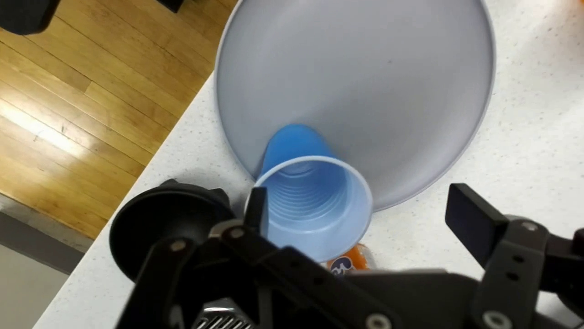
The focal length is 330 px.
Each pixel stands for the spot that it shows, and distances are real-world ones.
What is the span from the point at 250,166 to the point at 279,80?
0.092 m

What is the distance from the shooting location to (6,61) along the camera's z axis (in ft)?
3.595

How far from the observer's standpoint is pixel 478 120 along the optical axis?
34.2cm

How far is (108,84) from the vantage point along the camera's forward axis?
115.8cm

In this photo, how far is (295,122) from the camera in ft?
1.096

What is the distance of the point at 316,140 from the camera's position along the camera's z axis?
0.958 feet

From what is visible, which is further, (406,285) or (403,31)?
(403,31)

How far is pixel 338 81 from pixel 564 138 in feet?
0.857

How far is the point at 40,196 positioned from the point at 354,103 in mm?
1460

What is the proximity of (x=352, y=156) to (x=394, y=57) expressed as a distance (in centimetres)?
10.4

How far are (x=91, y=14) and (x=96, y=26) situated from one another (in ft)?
0.118

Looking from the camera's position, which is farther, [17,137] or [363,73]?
[17,137]

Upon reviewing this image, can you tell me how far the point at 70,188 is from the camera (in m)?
1.316

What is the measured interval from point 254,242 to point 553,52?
367 millimetres

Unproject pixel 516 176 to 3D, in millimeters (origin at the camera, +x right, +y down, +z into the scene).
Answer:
(252, 14, 381)

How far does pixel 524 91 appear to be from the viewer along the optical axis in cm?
34.0

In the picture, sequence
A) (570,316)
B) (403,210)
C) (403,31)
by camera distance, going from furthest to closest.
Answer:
1. (570,316)
2. (403,210)
3. (403,31)

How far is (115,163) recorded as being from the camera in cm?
128.3

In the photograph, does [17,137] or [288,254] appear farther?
[17,137]

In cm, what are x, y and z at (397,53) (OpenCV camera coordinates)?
(9.6, -10.4, 31.3)

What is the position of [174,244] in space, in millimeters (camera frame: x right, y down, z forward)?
(-39, 26, 107)

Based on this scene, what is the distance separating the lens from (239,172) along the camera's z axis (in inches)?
14.00

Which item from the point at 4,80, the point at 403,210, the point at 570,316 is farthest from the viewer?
the point at 4,80
